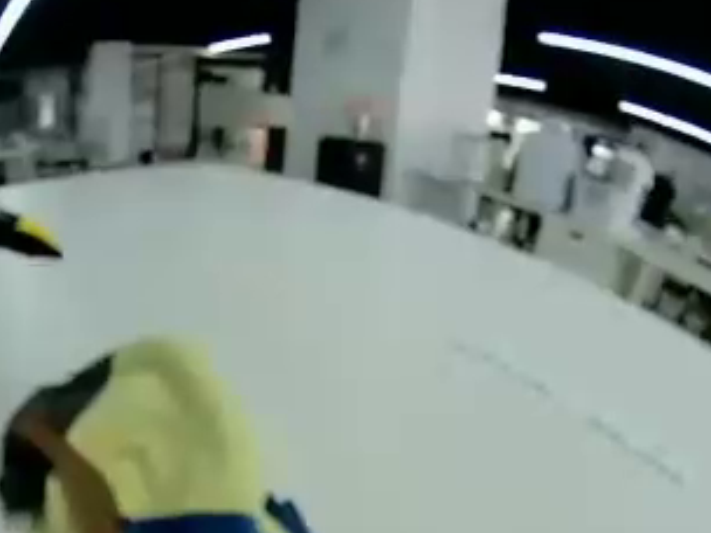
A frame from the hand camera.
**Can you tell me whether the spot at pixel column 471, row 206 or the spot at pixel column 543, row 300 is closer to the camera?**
the spot at pixel column 543, row 300

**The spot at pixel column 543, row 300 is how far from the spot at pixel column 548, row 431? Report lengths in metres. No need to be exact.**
approx. 0.43 metres

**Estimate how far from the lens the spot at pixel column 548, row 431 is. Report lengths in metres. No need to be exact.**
approx. 0.40 metres

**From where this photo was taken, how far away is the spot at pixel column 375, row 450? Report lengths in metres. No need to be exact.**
approx. 0.34 metres

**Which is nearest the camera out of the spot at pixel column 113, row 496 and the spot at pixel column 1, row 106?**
the spot at pixel column 113, row 496

